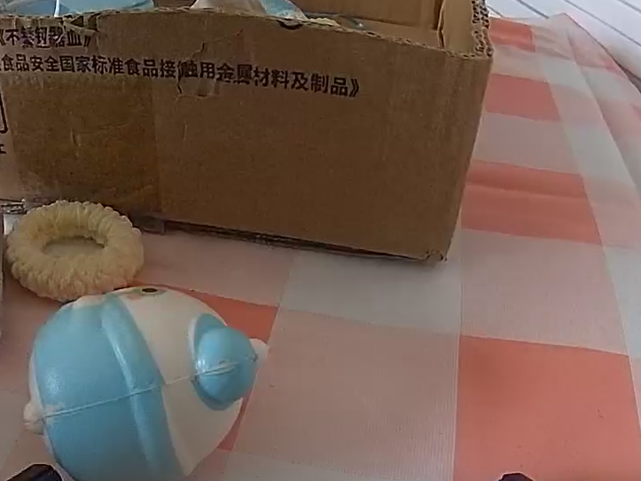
If you stood where the camera is, facing the same way, which way, right or left, would you turn your head to look straight at the cream scrunchie?

Left

In 'the cream scrunchie is ___ the camera than the blue-and-white plush toy', which phrase, farther from or closer to, would make the sentence wrong?

Closer to

If a torch held at the camera lights two identical objects, which ends up lit more strongly, the cream scrunchie or the blue-and-white plush toy?

The blue-and-white plush toy

